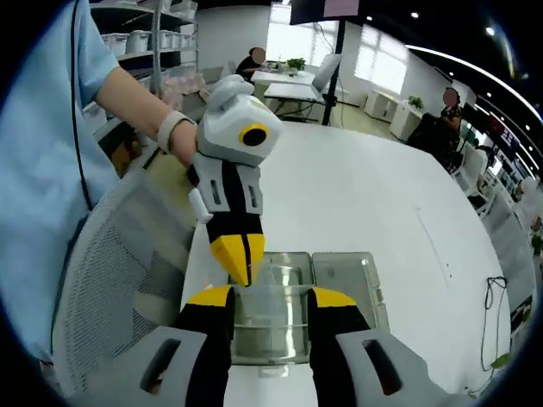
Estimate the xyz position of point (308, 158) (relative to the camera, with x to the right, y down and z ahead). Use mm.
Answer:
(111, -135, 525)

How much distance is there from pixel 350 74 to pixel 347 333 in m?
5.117

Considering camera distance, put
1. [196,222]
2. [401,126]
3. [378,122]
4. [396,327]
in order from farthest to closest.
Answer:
[378,122] → [401,126] → [196,222] → [396,327]

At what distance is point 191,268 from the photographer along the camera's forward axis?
268 millimetres

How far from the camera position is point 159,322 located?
220 millimetres

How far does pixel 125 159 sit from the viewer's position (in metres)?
1.275

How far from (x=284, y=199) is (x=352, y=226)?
15.7 centimetres

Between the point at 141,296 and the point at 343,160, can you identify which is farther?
the point at 343,160

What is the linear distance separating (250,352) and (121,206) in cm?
27.0

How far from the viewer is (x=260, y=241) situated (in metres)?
0.172

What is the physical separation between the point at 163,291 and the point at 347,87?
5131mm

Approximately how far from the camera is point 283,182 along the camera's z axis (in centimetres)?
43.4

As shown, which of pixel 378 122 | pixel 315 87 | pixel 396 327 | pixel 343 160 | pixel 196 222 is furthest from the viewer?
pixel 378 122

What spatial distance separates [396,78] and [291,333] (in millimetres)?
5670

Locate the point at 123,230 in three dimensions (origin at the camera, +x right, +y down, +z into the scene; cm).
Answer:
(-21.5, 3.8, 19.9)

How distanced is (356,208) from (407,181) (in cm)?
31.8

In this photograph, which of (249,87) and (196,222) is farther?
(196,222)

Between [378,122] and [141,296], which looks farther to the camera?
[378,122]

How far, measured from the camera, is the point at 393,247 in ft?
1.057

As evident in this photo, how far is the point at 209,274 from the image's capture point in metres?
0.266

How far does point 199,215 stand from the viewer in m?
0.151

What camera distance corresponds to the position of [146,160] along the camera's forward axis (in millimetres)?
1582

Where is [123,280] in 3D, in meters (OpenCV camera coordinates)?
(-0.221, 0.114, 0.187)
